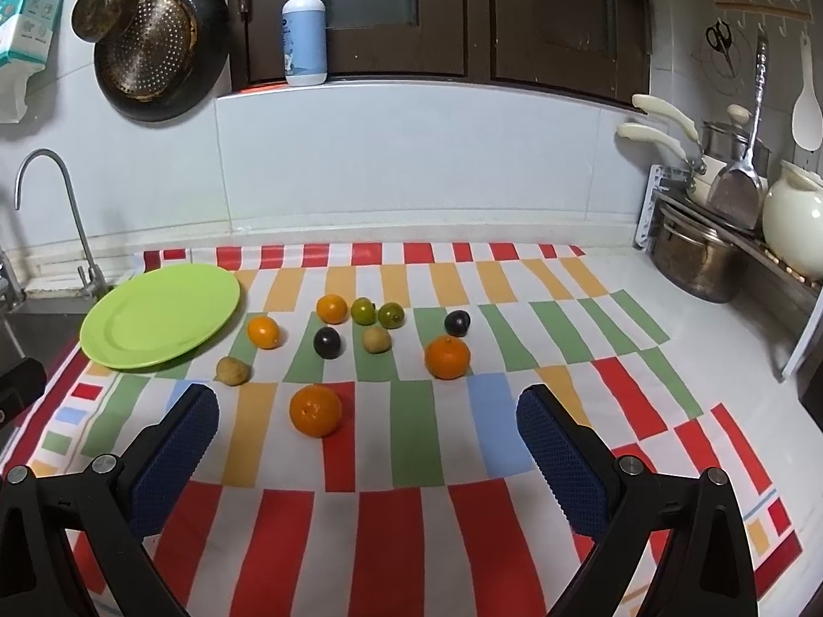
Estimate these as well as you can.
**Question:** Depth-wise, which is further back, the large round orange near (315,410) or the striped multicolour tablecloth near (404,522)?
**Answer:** large round orange

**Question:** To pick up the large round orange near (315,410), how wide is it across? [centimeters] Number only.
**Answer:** 4

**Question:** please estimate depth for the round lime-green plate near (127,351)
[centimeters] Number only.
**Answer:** 34

